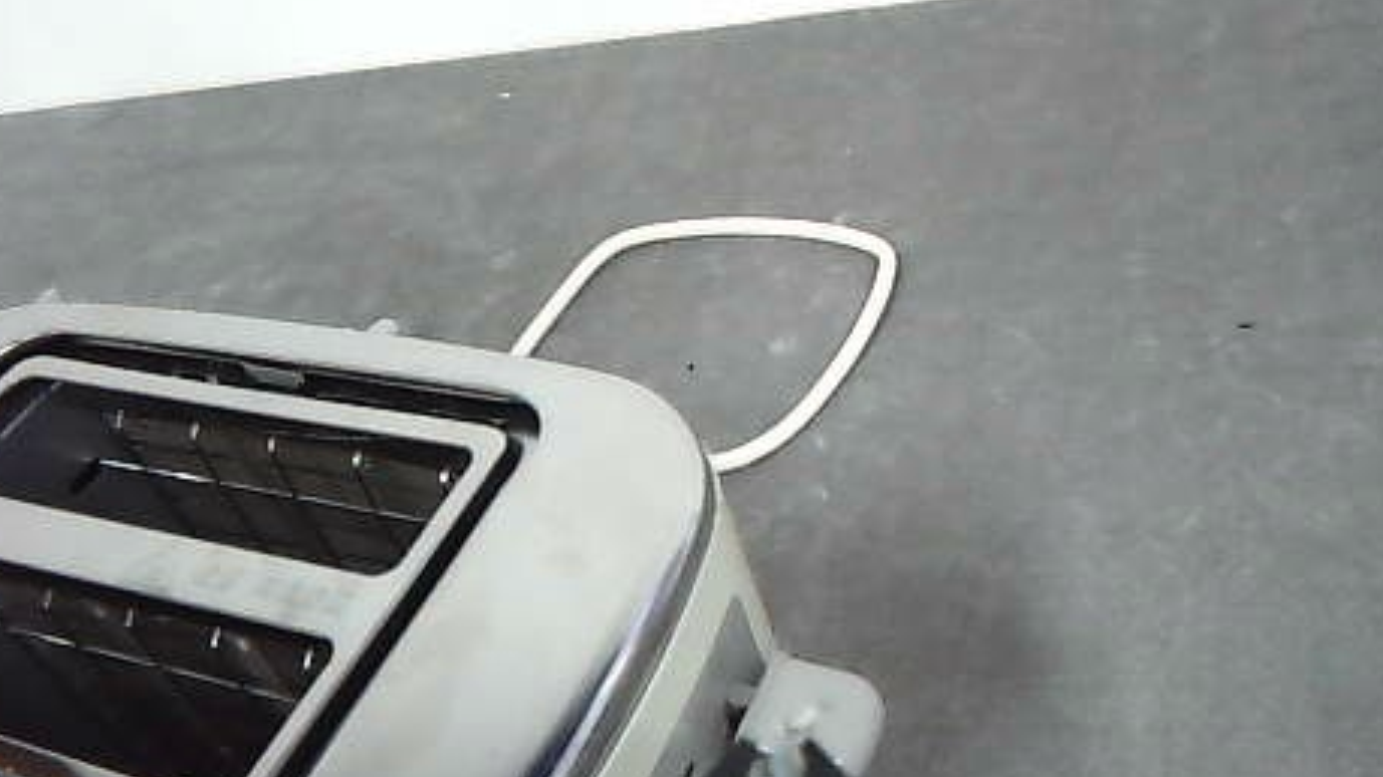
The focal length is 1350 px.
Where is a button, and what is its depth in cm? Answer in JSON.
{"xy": [812, 703], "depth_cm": 29.0}
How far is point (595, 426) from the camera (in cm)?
28.9
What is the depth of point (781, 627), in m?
0.47
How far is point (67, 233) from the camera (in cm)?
75.6
